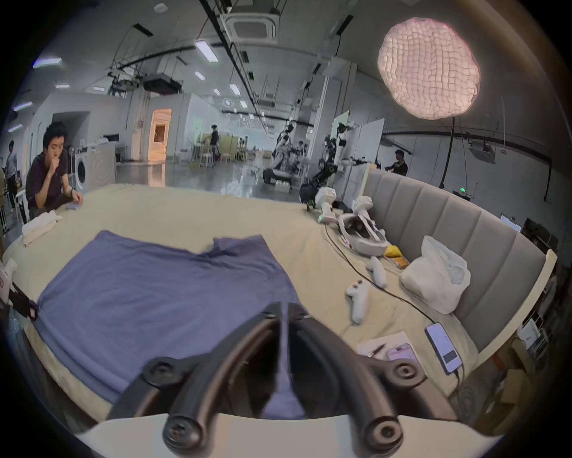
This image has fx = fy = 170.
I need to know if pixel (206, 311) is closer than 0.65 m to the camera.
yep
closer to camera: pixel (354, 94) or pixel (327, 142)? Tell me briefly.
It looks like pixel (327, 142) is nearer.
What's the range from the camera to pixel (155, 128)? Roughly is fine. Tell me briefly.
The camera is 4.75 m from pixel (155, 128).
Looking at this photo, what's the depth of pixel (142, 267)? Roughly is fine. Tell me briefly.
0.32 m from the camera.
